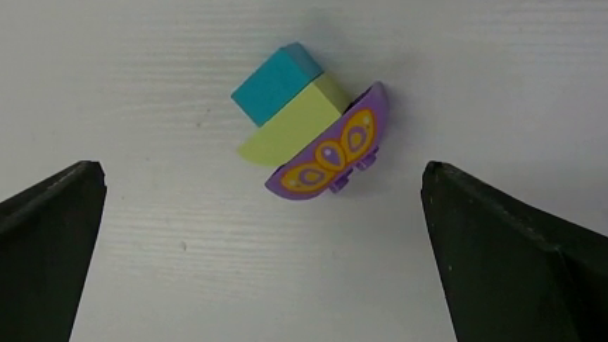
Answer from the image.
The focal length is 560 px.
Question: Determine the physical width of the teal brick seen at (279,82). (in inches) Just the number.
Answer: 0.7

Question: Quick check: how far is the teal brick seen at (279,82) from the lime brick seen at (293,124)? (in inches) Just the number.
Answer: 0.7

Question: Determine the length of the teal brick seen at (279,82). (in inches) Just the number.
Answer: 1.6

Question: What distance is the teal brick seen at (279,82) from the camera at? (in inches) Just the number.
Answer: 9.2

